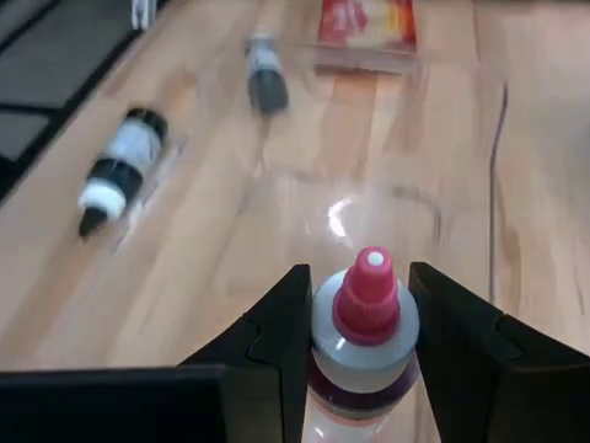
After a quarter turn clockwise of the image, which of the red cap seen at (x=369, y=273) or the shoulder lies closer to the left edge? the shoulder
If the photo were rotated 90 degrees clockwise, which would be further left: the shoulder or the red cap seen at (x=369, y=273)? the shoulder
